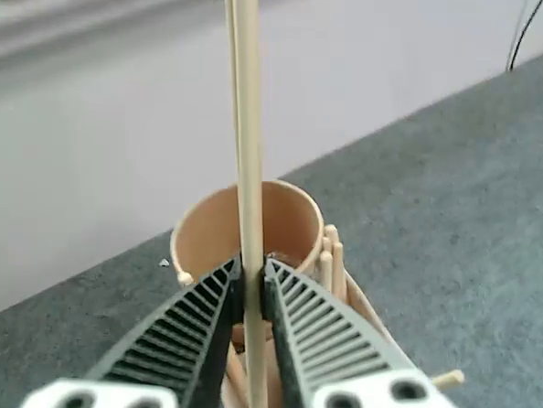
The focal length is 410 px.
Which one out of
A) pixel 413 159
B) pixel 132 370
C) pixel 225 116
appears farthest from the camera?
pixel 413 159

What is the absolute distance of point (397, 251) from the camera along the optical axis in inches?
15.80

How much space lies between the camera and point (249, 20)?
0.10m

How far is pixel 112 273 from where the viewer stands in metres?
0.45

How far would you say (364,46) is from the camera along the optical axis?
47.9cm

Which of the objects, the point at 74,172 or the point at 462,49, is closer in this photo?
the point at 74,172

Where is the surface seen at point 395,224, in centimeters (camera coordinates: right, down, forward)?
(12.8, 2.1, 42.7)

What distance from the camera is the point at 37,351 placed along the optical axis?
0.39 metres

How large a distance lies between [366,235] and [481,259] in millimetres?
106

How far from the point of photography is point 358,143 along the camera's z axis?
0.55 metres

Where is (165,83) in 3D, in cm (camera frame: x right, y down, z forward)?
(-10.1, -11.4, 39.2)

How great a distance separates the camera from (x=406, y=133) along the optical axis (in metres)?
0.55

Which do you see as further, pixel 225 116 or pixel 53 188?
pixel 225 116

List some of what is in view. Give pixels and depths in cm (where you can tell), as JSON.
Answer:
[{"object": "stacked paper cups", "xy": [245, 231]}, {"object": "wooden chopstick", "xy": [245, 139], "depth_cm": 11.3}]

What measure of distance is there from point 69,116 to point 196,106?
4.65 inches

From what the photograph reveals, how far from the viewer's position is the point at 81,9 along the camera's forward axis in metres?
0.31

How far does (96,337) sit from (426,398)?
1.252 ft
